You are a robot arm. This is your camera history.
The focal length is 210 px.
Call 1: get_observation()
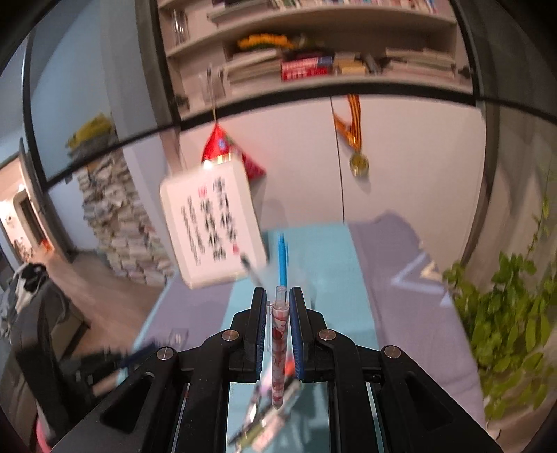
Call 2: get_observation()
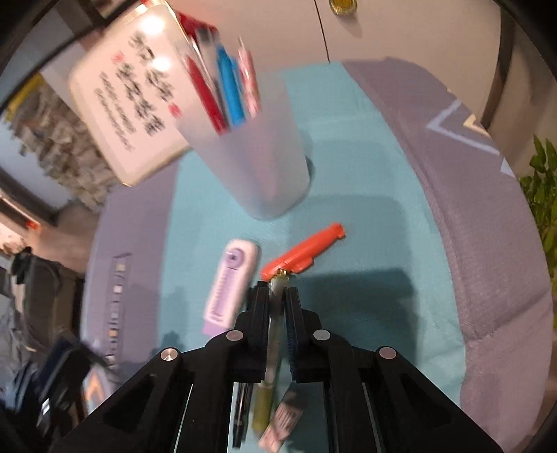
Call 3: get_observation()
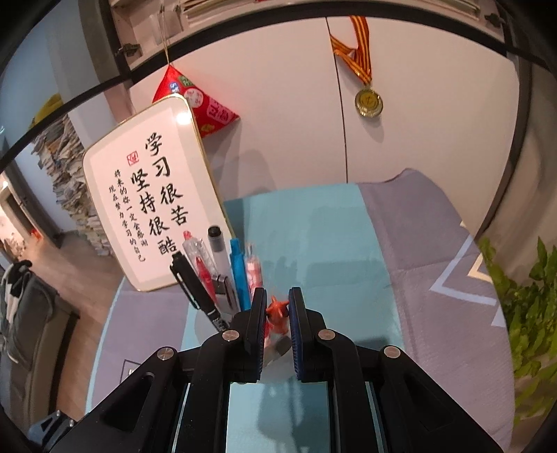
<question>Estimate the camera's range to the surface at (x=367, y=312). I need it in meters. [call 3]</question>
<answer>0.205 metres</answer>
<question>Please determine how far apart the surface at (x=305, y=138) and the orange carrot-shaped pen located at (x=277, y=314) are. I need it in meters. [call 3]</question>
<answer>0.439 metres</answer>
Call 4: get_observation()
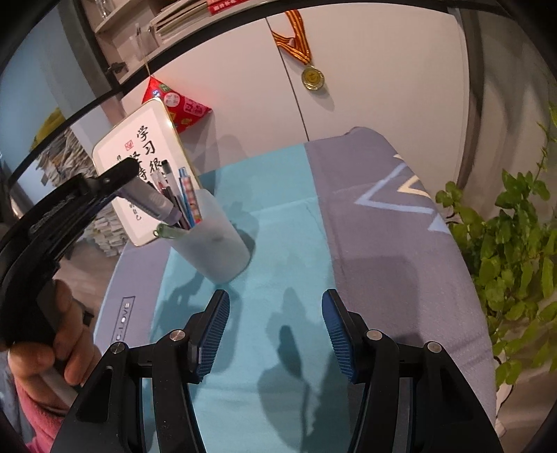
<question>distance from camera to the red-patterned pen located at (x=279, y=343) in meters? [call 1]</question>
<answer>0.107 metres</answer>
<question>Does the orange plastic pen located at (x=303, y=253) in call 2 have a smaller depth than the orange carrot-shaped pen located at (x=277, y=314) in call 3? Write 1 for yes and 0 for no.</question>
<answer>0</answer>
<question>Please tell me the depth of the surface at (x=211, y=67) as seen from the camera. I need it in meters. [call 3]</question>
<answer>0.340 metres</answer>
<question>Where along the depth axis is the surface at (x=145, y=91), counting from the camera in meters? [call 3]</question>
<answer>0.376 metres</answer>
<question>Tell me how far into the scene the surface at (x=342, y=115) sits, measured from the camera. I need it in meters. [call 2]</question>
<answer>0.209 metres</answer>
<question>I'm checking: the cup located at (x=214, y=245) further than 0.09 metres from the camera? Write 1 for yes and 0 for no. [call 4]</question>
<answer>1</answer>
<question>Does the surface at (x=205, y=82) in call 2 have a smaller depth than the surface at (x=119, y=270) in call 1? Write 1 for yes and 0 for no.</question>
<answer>1</answer>
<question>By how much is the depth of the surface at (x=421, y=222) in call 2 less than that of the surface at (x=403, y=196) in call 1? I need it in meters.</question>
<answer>0.453 metres</answer>
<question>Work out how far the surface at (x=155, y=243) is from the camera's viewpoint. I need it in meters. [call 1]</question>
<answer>1.034 metres</answer>
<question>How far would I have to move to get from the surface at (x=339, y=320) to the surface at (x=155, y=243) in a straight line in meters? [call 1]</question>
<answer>1.051 metres</answer>
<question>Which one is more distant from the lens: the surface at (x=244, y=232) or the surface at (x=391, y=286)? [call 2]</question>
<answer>the surface at (x=244, y=232)</answer>
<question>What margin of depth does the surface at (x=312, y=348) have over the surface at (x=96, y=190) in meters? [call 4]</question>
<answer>0.074 metres</answer>
